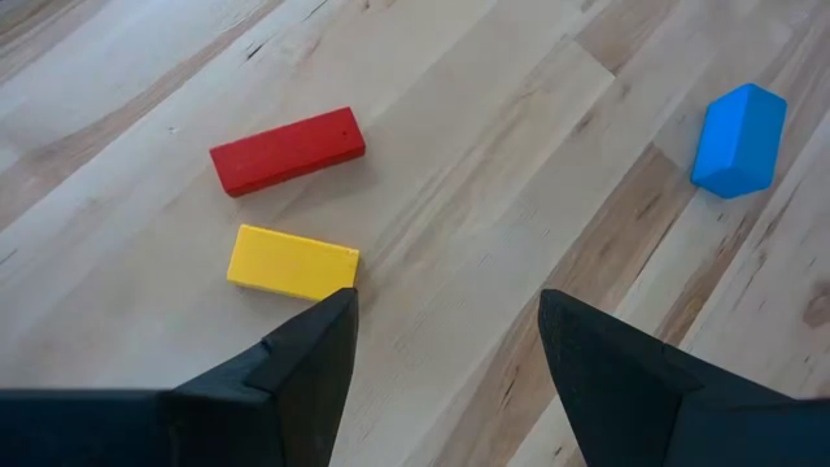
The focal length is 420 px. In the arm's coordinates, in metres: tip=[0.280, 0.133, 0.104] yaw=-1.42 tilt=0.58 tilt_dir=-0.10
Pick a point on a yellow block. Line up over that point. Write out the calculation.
Yellow block: pixel (298, 266)
Spot straight below the gripper: (402, 320)
Offset right in the picture ~ -0.054 m
Offset up in the picture ~ 0.026 m
Picture right, in the arm's axes = (cos(yaw), sin(yaw)) = (cos(-1.42), sin(-1.42)) = (0.150, -0.989)
Picture up, in the arm's axes = (-sin(yaw), cos(yaw)) = (0.989, 0.150)
Move = offset right * picture right + offset up * picture up = -0.054 * (0.150, -0.989) + 0.026 * (0.989, 0.150) = (0.018, 0.057) m
Goal = tip + move = (0.280, 0.133) + (0.018, 0.057) = (0.298, 0.190) m
Distance to move = sqrt(0.018**2 + 0.057**2) = 0.060 m
Lined up already (within 0.02 m)? 0.060 >= 0.02, so no
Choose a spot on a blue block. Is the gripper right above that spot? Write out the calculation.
Blue block: pixel (733, 170)
Spot straight below the gripper: (402, 320)
Offset right in the picture ~ 0.193 m
Offset up in the picture ~ 0.085 m
Picture right, in the arm's axes = (cos(yaw), sin(yaw)) = (cos(-1.42), sin(-1.42)) = (0.150, -0.989)
Picture up, in the arm's axes = (-sin(yaw), cos(yaw)) = (0.989, 0.150)
Move = offset right * picture right + offset up * picture up = 0.193 * (0.150, -0.989) + 0.085 * (0.989, 0.150) = (0.113, -0.178) m
Goal = tip + move = (0.280, 0.133) + (0.113, -0.178) = (0.393, -0.045) m
Distance to move = sqrt(0.113**2 + (-0.178)**2) = 0.211 m
Lined up (within 0.02 m)? 0.211 >= 0.02, so no
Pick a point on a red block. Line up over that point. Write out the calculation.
Red block: pixel (315, 143)
Spot straight below the gripper: (402, 320)
Offset right in the picture ~ -0.048 m
Offset up in the picture ~ 0.090 m
Picture right, in the arm's axes = (cos(yaw), sin(yaw)) = (cos(-1.42), sin(-1.42)) = (0.150, -0.989)
Picture up, in the arm's axes = (-sin(yaw), cos(yaw)) = (0.989, 0.150)
Move = offset right * picture right + offset up * picture up = -0.048 * (0.150, -0.989) + 0.090 * (0.989, 0.150) = (0.082, 0.061) m
Goal = tip + move = (0.280, 0.133) + (0.082, 0.061) = (0.362, 0.194) m
Distance to move = sqrt(0.082**2 + 0.061**2) = 0.102 m
Lined up already (within 0.02 m)? 0.102 >= 0.02, so no
